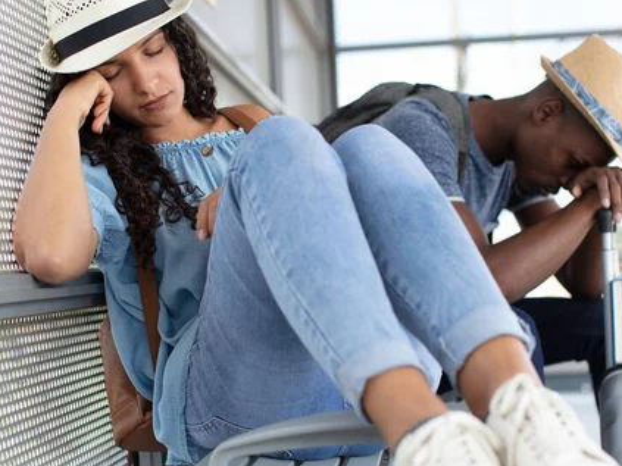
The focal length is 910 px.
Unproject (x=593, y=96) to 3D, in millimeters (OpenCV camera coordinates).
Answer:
(648, -314, 2107)

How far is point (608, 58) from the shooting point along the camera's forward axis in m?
2.14

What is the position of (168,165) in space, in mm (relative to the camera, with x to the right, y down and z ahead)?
(-269, -127, 1712)

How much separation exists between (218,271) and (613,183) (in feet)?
3.65

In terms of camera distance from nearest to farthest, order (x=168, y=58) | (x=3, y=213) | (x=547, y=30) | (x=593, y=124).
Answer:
(x=3, y=213) < (x=168, y=58) < (x=593, y=124) < (x=547, y=30)

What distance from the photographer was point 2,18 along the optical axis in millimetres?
1492

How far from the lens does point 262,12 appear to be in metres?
3.96

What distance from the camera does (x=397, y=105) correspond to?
2.15m

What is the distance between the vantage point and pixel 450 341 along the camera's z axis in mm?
1002

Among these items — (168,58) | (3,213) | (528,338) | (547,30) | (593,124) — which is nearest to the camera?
(528,338)

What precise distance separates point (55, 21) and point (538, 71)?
182 inches

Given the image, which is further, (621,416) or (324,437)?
(621,416)

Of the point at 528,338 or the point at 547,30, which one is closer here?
the point at 528,338

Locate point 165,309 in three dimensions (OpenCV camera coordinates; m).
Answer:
(-0.25, 0.13, 1.57)

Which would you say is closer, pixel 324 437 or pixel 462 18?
pixel 324 437

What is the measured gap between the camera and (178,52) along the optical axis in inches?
72.1

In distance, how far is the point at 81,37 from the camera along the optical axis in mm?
1559

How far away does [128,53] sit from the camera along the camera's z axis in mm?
1652

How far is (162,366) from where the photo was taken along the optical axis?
4.89ft

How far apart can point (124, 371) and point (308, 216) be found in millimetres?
732

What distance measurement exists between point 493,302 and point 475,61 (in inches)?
196

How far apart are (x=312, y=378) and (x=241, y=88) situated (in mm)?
2089

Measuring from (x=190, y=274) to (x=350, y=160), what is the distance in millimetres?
479
